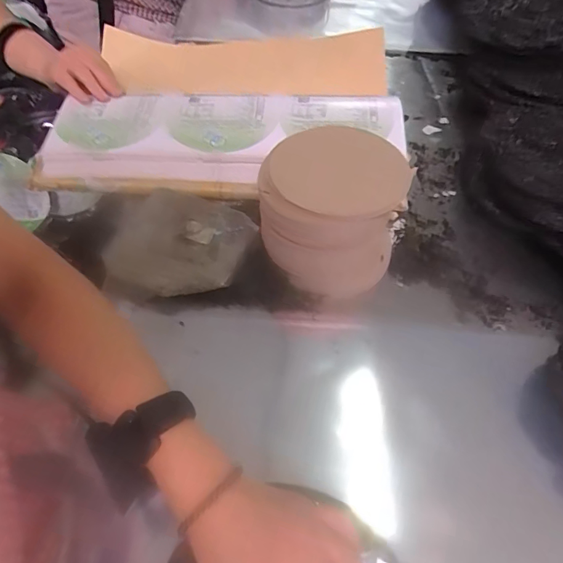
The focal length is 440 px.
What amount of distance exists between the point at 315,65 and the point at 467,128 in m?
0.277

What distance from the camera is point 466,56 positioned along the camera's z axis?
31.07 inches

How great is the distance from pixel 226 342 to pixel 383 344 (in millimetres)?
173

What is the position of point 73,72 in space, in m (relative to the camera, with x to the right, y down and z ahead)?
(-0.303, -0.304, 0.641)

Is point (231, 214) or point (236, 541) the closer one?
point (236, 541)

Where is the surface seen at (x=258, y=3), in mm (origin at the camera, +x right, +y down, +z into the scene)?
(-49, -588, 930)

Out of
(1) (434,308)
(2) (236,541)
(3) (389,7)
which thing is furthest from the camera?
(3) (389,7)

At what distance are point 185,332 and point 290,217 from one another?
172 millimetres

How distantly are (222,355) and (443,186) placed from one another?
39.2 centimetres

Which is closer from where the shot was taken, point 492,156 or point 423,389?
point 423,389

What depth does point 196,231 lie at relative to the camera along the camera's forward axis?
53.2 centimetres

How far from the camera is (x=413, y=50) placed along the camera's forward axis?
821 mm

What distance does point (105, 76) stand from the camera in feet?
2.108

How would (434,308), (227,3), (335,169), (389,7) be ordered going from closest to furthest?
(335,169) → (434,308) → (389,7) → (227,3)

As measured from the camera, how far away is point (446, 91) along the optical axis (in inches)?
29.78

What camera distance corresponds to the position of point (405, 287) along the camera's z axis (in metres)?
0.531

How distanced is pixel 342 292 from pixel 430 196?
0.213 metres

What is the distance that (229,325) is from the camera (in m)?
0.497

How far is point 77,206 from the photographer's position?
0.845m

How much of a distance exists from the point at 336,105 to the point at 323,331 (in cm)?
34.0

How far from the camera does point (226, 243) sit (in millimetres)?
525

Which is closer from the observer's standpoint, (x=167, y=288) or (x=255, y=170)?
(x=167, y=288)

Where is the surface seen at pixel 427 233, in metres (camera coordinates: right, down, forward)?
(0.191, -0.063, 0.577)
